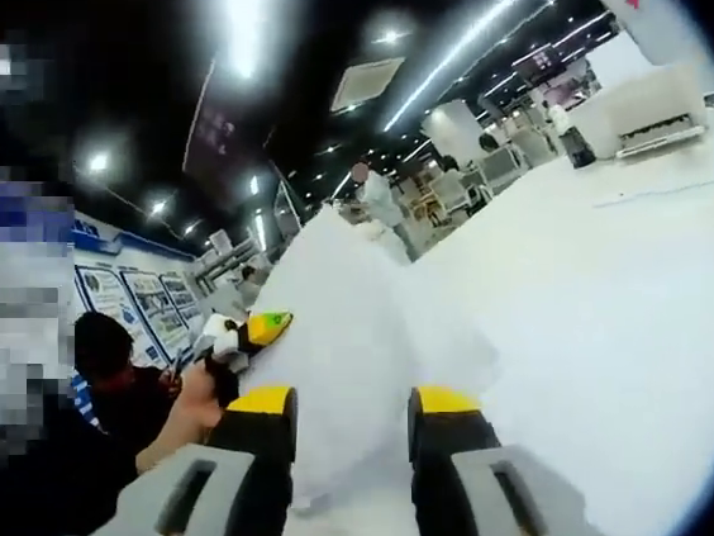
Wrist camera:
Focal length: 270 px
If I'm looking through this camera, how far away is the point at [247, 233]?
14.9 feet
How far into the scene is the point at [360, 155], counting from the camera?
15.9 feet
Work out whether the point at [537, 82] or the point at [480, 58] is the more distant one.
The point at [480, 58]
How far off is the point at [520, 336] from whoever took this picture?
0.7 feet
Depth to the point at [465, 195], please.
10.4 feet
What distance separates the point at [182, 325] from the camera?
9.1 feet
